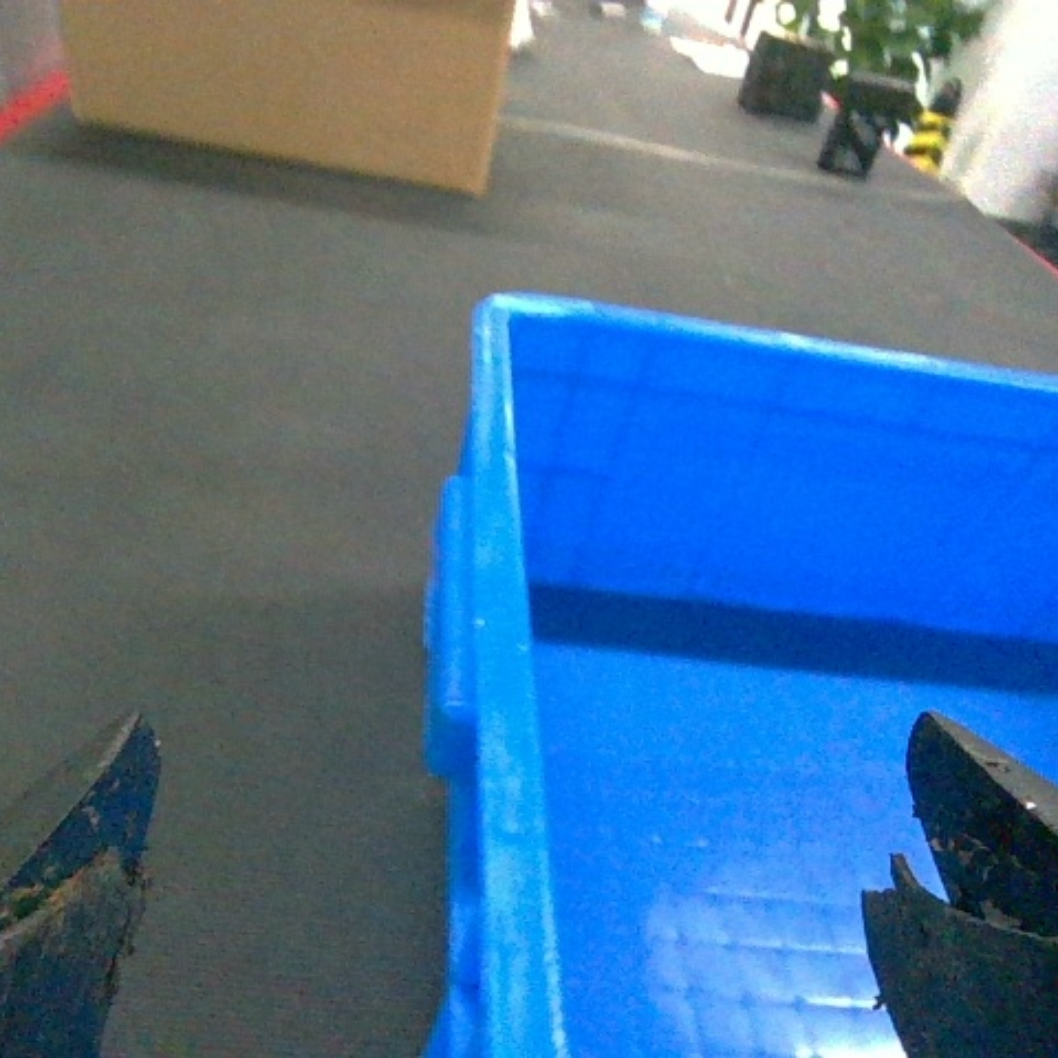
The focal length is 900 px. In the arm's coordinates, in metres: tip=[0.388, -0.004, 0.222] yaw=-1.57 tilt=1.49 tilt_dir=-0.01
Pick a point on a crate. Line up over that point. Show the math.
Crate: pixel (732, 549)
Where the gripper would land: (450, 1033)
Gap right in the image ≈ 0.173 m
Gap up in the image ≈ 0.330 m
Image right, in the arm's axes = (cos(yaw), sin(yaw)) = (cos(-1.57), sin(-1.57)) = (0.001, -1.000)
Image up, in the arm's axes = (-sin(yaw), cos(yaw)) = (1.000, 0.001)
Move = gap right * image right + gap up * image up = 0.173 * (0.001, -1.000) + 0.330 * (1.000, 0.001) = (0.330, -0.173) m
Goal = tip + move = (0.388, -0.004) + (0.330, -0.173) = (0.718, -0.177) m
Distance to move = sqrt(0.330^2 + (-0.173)^2) = 0.373 m
Already lined up (within 0.02 m)? 0.373 >= 0.02, so no
